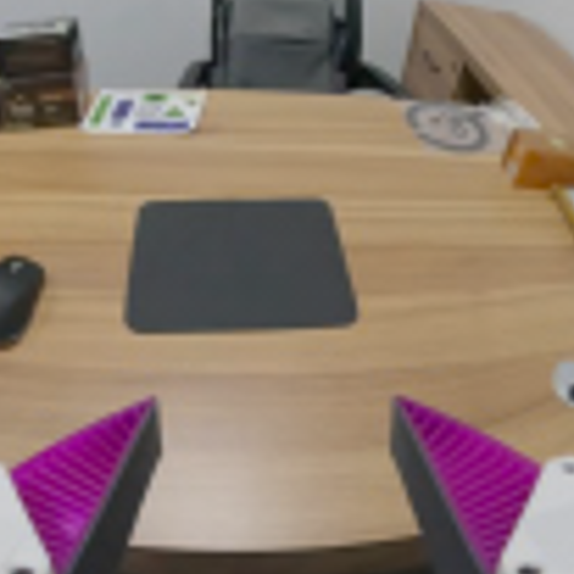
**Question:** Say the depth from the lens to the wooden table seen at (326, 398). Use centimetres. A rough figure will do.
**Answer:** 48

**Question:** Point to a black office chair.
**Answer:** (292, 25)

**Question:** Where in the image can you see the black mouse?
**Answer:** (8, 298)

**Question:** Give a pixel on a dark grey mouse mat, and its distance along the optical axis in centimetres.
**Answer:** (236, 270), 57 cm

